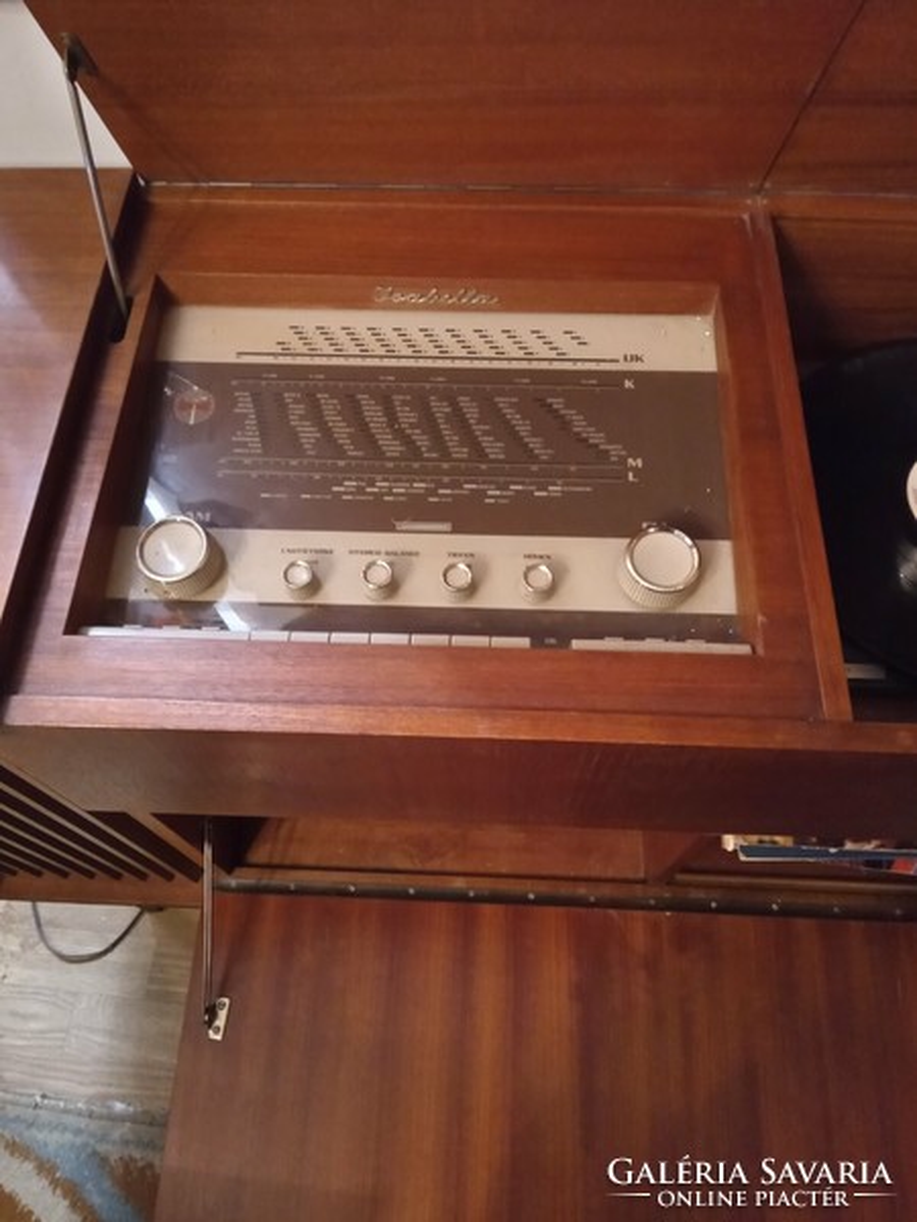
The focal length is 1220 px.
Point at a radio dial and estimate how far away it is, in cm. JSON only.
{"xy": [178, 557], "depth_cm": 70.7}
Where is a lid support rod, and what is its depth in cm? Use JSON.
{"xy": [70, 76], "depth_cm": 71.1}
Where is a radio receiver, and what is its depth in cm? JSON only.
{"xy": [430, 477], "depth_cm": 73.8}
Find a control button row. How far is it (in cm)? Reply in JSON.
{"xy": [204, 563], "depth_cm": 70.1}
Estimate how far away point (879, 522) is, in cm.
76.8
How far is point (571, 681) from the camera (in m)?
0.654
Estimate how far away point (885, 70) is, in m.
0.701
